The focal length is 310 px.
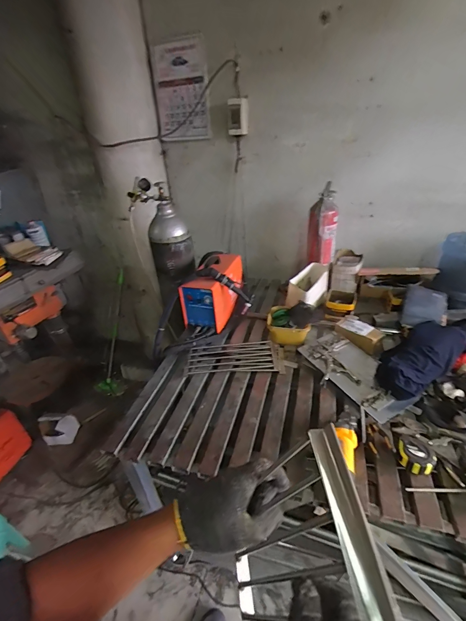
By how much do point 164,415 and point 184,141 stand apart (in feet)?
4.293

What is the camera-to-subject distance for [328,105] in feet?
4.249

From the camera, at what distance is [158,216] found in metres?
1.457

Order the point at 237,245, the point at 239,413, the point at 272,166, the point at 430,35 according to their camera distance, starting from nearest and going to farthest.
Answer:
the point at 239,413 → the point at 430,35 → the point at 272,166 → the point at 237,245

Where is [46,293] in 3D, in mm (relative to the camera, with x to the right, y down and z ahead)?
(-946, -88, 1562)

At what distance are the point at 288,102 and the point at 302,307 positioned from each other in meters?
0.890

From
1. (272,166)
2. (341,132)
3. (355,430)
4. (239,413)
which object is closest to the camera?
(355,430)

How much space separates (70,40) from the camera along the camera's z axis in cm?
114.8

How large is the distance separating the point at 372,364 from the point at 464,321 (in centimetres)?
39.8

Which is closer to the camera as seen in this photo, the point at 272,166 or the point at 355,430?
the point at 355,430

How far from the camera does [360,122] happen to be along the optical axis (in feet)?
4.302

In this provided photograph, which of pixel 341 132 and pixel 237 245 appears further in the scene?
pixel 237 245

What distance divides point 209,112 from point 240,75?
0.650 ft

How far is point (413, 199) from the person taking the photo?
4.774ft

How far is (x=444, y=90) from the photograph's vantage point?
118.3cm

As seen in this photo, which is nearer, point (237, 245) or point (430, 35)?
point (430, 35)

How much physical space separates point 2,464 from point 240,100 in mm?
2149

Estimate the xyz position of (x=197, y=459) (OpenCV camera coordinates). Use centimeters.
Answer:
(-10.1, 42.3, 87.2)

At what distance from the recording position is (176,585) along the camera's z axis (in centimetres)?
128.0

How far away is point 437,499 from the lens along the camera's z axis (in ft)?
2.367

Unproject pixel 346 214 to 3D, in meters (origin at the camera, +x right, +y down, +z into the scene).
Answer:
(0.572, -0.483, 1.556)

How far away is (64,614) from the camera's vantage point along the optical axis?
36.8 cm

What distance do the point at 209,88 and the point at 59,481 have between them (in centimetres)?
213.9
